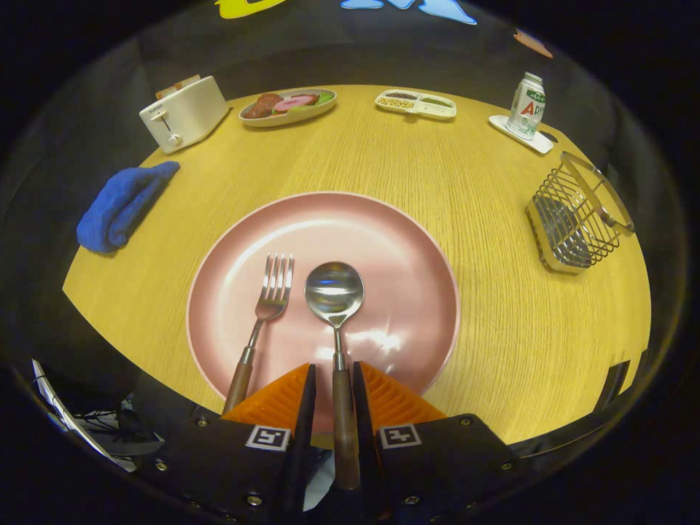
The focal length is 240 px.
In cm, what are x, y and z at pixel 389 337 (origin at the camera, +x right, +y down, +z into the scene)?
(3.0, 6.3, 16.3)

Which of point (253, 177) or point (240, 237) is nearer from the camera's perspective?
point (240, 237)

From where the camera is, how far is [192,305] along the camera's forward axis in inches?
6.15

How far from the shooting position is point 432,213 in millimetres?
224

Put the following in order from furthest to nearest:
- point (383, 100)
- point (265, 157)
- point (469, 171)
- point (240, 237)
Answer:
point (383, 100) → point (265, 157) → point (469, 171) → point (240, 237)

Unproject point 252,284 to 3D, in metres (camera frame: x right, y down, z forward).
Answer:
(-0.083, 0.022, 0.188)

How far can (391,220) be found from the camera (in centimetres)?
19.3

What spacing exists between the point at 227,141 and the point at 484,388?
0.538 meters

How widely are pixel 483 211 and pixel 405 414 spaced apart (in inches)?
9.21

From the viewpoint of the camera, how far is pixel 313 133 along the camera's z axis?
318mm

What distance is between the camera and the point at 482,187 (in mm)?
242

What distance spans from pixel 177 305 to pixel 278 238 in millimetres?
132

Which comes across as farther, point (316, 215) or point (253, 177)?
point (253, 177)

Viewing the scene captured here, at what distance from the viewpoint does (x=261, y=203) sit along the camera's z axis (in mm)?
242

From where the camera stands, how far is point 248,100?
0.462 m

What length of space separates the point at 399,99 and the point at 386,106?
0.196ft

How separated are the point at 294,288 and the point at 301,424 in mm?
127

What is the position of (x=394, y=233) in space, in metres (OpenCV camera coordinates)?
(0.038, -0.028, 0.195)

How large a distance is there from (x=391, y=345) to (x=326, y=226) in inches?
5.02

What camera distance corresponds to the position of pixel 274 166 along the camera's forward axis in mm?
276

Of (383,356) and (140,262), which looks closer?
(383,356)

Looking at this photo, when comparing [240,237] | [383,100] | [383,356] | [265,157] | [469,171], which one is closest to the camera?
[383,356]

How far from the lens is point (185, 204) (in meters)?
0.253
